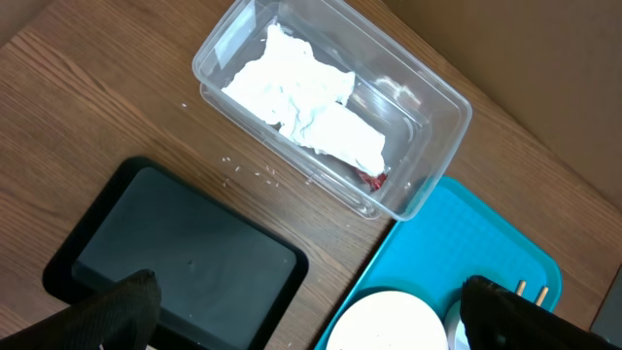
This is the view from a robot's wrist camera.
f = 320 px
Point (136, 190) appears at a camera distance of 0.41 metres.
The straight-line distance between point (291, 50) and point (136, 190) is 0.29 metres.
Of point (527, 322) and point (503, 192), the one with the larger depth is point (503, 192).
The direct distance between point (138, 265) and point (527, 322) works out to 0.44 metres.
